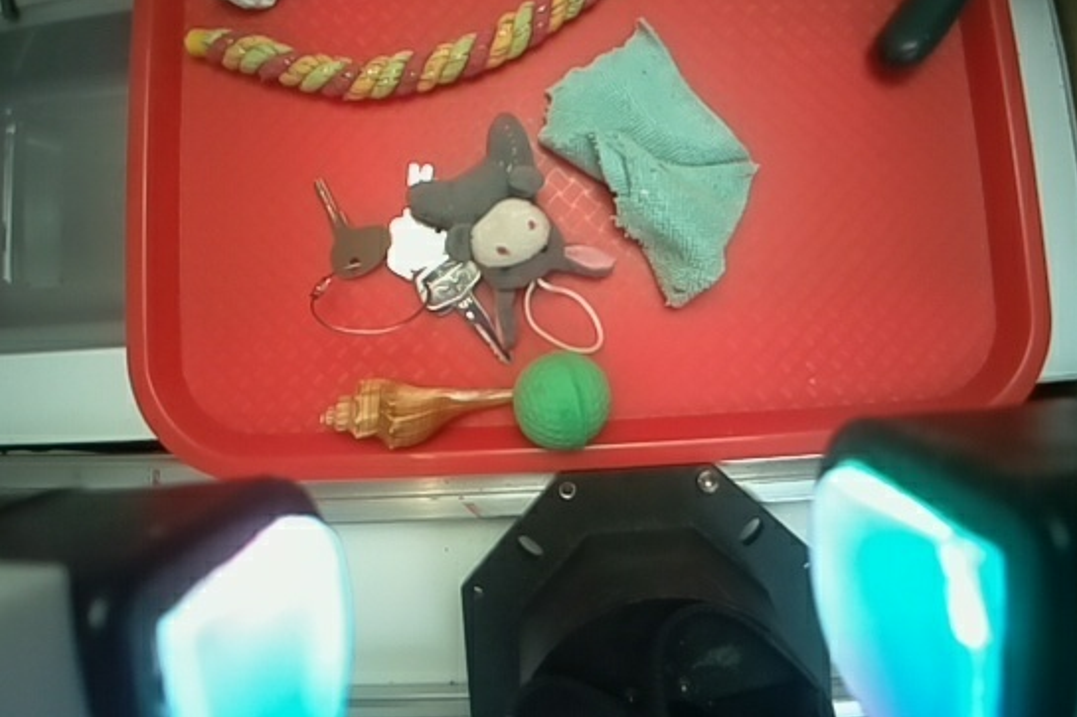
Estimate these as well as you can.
### Say how far the plastic pickle seen at x=927, y=8 is from the teal cloth seen at x=657, y=168.
14.7 centimeters

### I'm wondering whether the green ball is less wide than 2 centimeters. Return a boolean.
False

### Report the point-to-point distance between the red tray seen at x=854, y=376 and the shell seen at x=392, y=413.
20.6 centimeters

